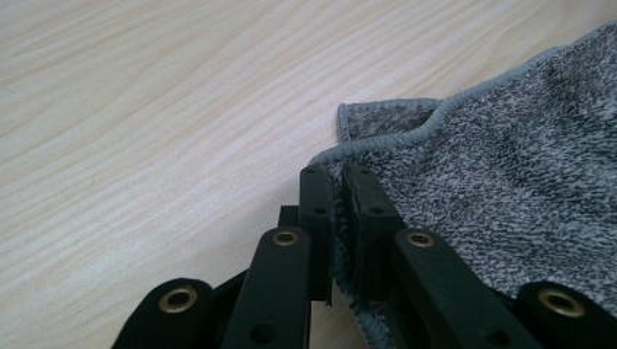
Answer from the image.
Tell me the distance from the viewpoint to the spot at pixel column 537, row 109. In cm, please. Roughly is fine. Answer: 15 cm
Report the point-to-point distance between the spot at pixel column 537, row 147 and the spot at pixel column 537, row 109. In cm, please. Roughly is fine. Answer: 3 cm
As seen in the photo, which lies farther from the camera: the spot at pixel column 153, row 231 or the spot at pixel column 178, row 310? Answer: the spot at pixel column 153, row 231
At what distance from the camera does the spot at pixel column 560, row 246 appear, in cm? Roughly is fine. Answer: 11 cm
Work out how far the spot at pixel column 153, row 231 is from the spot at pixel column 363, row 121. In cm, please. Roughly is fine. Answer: 11 cm
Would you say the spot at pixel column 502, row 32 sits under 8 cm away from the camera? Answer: no
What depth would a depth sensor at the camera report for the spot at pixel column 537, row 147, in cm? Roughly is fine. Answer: 14 cm
